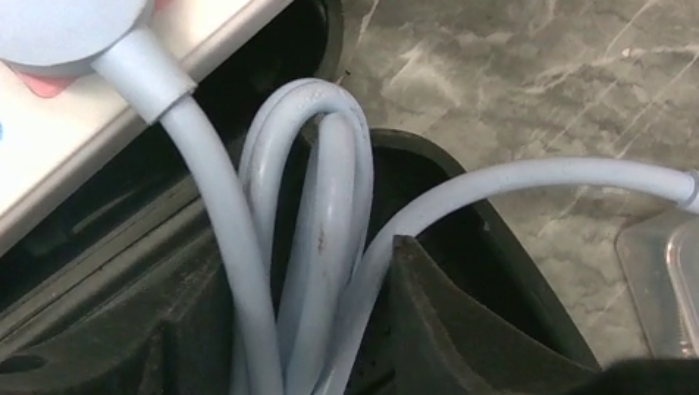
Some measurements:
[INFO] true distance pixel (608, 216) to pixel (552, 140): 0.032 meters
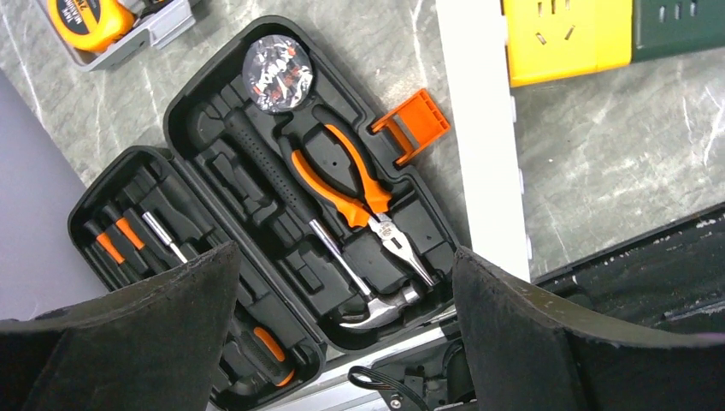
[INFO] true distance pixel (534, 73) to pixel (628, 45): 0.044 meters
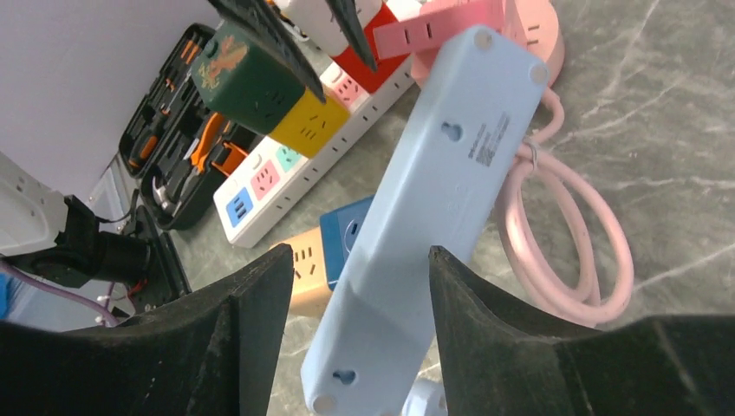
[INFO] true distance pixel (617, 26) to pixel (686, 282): 0.184 meters
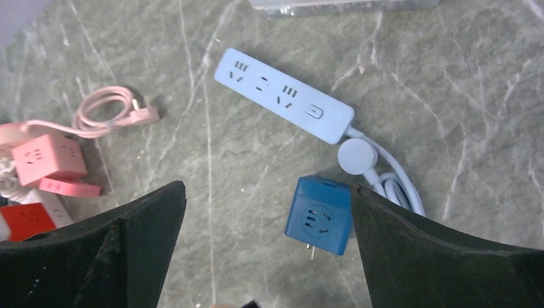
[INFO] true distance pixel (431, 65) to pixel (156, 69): 0.359 meters
